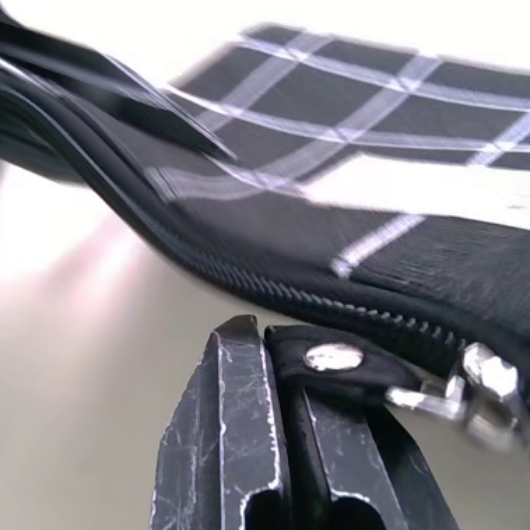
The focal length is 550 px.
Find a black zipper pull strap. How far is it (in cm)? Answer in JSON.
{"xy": [336, 358], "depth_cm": 7.3}
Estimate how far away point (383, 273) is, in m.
0.085
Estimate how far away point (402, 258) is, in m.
0.089
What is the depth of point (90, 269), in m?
0.204
